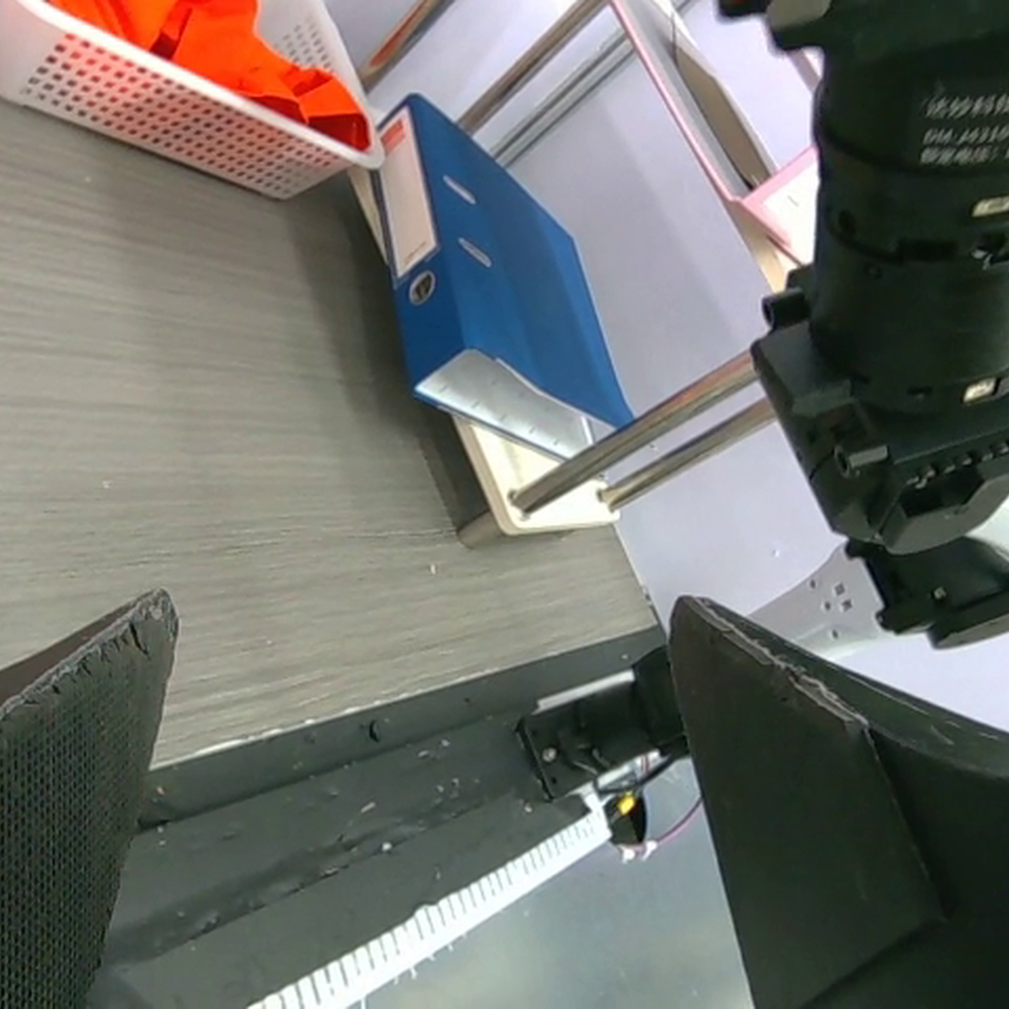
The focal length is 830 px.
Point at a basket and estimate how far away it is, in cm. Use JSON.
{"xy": [57, 64], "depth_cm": 56.1}
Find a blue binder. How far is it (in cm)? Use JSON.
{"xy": [501, 331], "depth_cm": 69.2}
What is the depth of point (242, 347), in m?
0.661
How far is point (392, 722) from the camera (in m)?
0.599
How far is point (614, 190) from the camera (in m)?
1.078
